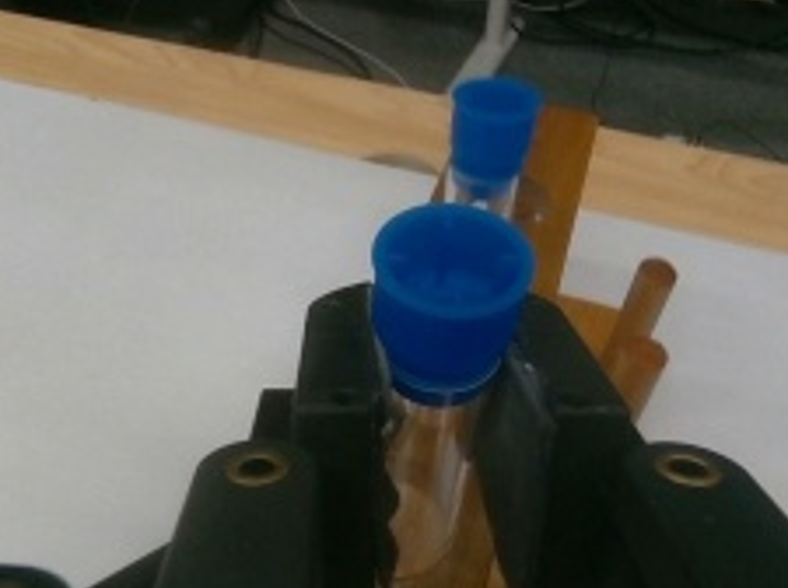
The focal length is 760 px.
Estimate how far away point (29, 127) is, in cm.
35.8
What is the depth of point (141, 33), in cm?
156.8
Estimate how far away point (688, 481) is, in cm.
6.7
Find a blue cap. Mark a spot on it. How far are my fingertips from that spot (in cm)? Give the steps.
Where the fingertips would meet: pixel (412, 355), depth ≈ 11.2 cm
Blue cap: pixel (432, 358), depth ≈ 8.1 cm
Ahead = object depth - fingertip depth = 8.1 - 11.2 = -3.1 cm
Right of the fingertips ≈ 0.0 cm
Down from the fingertips ≈ -0.1 cm
Distance = √(ahead² + right² + down²) = √((-3.1)² + 0.0² + (-0.1)²) = 3.1 cm
